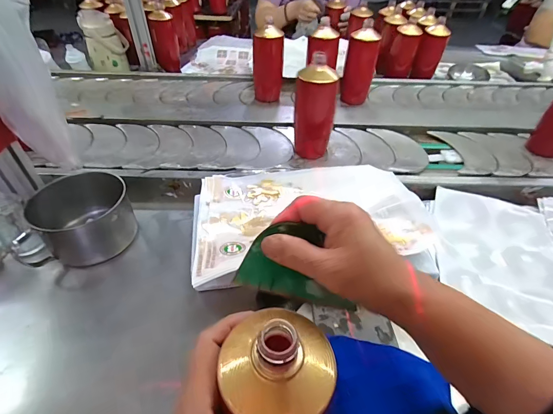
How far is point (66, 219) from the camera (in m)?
0.46
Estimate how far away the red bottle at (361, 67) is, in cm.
84.7
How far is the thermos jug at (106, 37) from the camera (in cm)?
98.9
